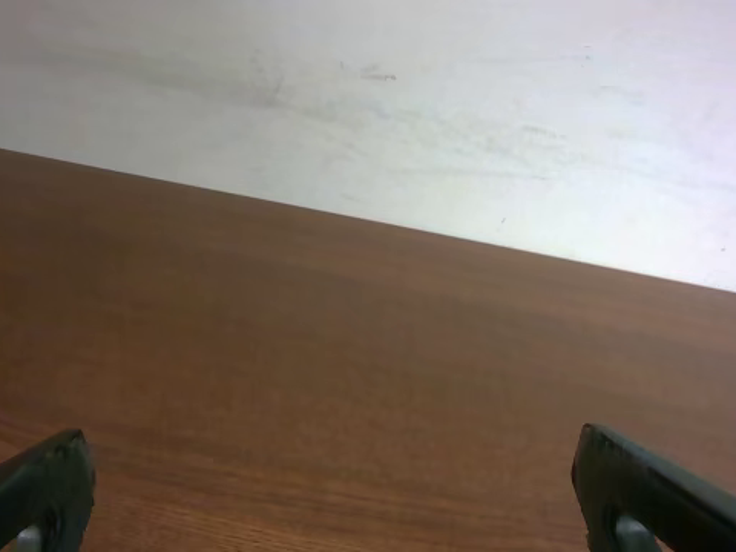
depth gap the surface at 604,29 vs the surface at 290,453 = 224 mm
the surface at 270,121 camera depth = 592 mm
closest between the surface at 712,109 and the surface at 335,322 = the surface at 335,322
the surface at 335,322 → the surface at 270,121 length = 290 mm
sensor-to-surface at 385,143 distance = 595 mm
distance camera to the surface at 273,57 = 558 mm
